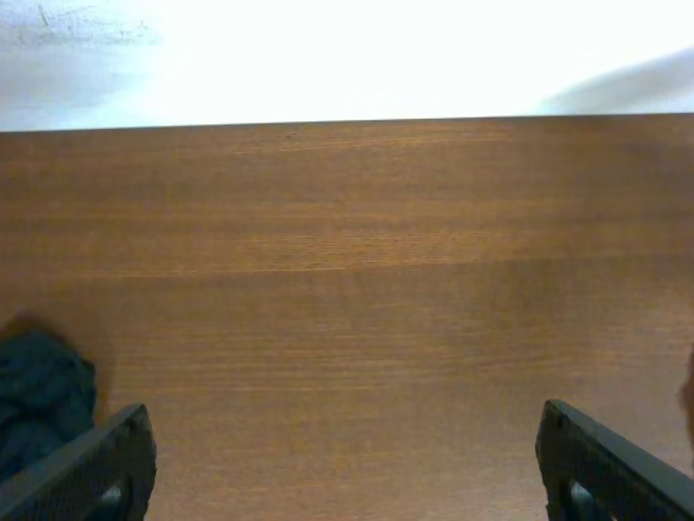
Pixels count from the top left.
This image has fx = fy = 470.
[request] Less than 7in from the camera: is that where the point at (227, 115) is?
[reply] No
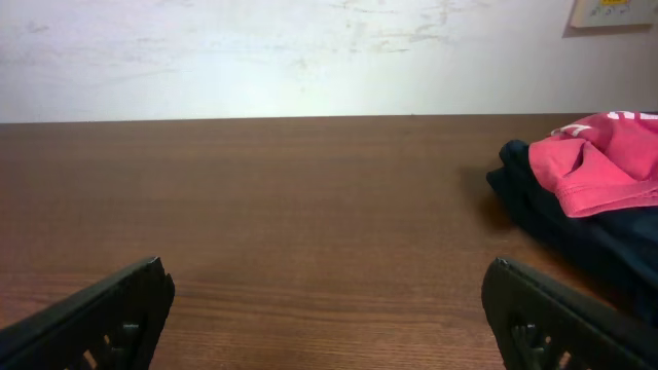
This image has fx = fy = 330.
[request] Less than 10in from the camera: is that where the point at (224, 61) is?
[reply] No
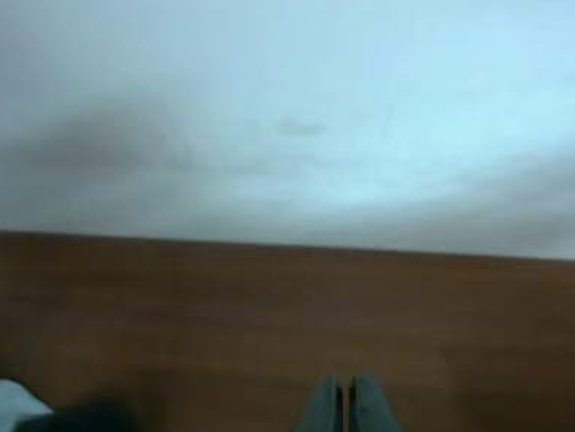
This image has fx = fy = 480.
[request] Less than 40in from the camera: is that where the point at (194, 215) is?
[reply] Yes
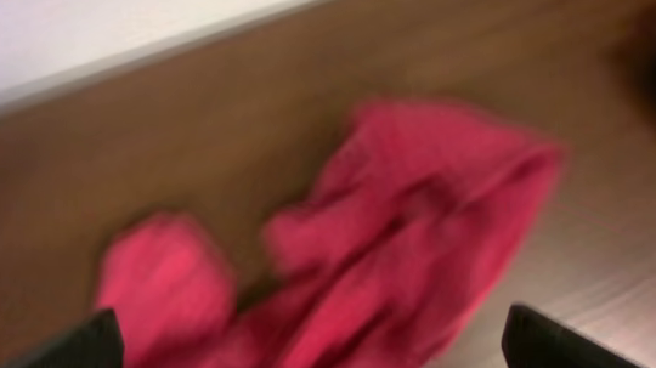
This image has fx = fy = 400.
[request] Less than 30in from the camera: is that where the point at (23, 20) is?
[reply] Yes
